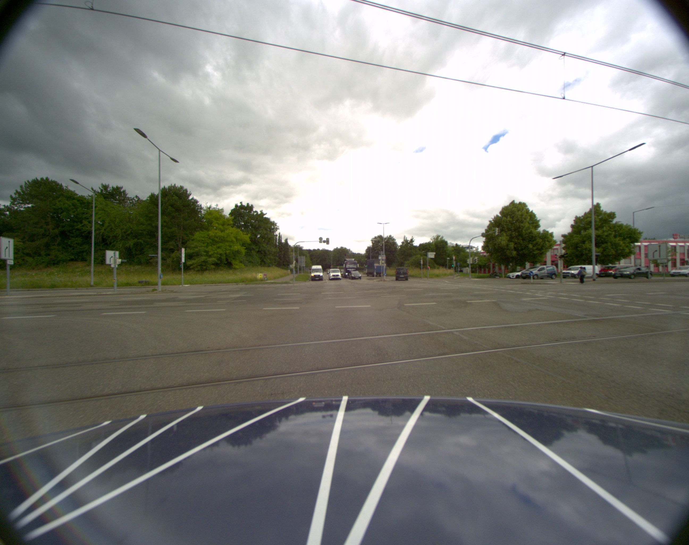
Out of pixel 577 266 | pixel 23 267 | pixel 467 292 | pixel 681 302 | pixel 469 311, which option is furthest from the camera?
pixel 577 266

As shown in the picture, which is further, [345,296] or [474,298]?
[474,298]

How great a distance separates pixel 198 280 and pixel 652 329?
38416mm

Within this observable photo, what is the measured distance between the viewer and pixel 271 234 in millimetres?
61617

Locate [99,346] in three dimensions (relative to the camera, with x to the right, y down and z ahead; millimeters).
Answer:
(-5892, 1706, 5786)

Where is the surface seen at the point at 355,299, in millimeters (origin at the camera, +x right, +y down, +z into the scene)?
(694, 1684, 16683)

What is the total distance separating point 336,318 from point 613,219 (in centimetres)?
5519

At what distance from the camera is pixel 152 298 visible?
16533mm

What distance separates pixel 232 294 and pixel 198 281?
55.3 ft

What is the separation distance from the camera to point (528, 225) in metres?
37.9

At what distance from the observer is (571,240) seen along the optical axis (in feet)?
142

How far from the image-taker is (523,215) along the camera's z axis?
3957cm

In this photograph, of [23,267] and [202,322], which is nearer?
[202,322]

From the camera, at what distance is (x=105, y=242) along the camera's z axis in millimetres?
43316

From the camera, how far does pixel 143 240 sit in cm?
4343

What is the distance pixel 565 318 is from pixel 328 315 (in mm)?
9454

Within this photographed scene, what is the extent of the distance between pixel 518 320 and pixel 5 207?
70.3m

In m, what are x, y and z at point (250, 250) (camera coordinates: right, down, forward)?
(-22.21, -5.66, 56.16)

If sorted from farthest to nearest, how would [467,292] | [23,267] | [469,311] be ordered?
[23,267] > [467,292] > [469,311]

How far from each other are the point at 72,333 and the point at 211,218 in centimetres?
4191

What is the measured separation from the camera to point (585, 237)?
4230 centimetres

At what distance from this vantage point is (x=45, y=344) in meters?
6.09
